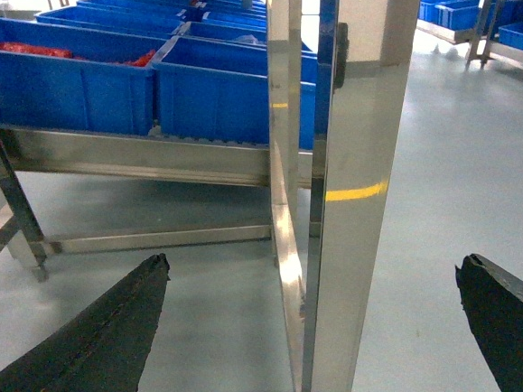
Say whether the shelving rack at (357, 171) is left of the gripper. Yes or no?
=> No.
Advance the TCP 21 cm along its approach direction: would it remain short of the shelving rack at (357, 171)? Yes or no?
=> No.
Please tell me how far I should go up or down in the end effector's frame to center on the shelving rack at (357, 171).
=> 2.5 cm down.
